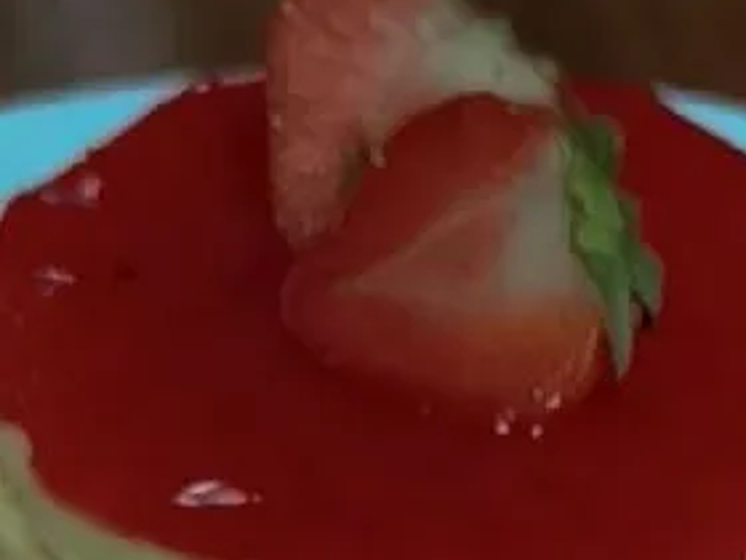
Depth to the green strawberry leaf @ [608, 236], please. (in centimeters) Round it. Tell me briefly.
The green strawberry leaf @ [608, 236] sits 31cm from the camera.
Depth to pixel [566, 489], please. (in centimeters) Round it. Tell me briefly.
Pixel [566, 489] sits 31cm from the camera.
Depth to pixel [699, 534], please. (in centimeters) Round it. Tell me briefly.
Pixel [699, 534] sits 31cm from the camera.
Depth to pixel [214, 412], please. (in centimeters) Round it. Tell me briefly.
Pixel [214, 412] sits 31cm from the camera.
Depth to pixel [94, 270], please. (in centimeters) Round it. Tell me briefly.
Pixel [94, 270] sits 33cm from the camera.
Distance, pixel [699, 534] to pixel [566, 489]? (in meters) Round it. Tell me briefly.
The vector from pixel [699, 534] to pixel [566, 489] has a length of 0.01m.
